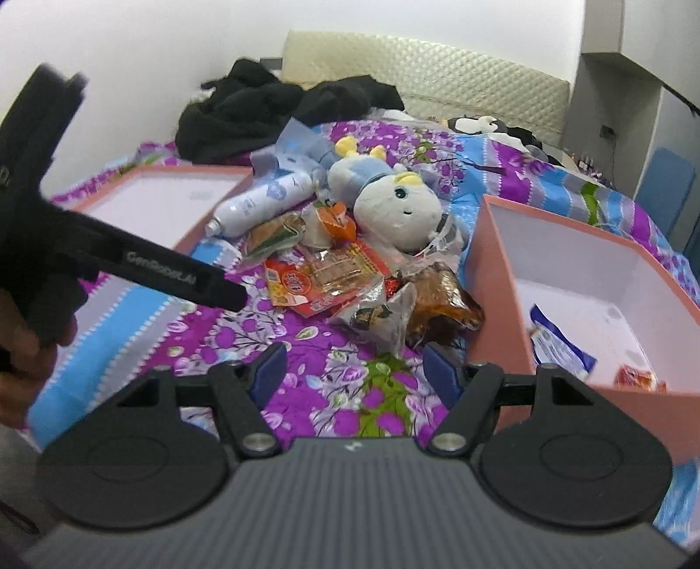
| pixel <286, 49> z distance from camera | 1.740 metres |
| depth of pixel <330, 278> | 0.399 metres |
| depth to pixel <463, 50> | 1.563 metres |
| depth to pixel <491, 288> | 0.289 metres |
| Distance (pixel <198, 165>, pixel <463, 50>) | 1.733 metres |
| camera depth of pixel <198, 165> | 0.711 metres |
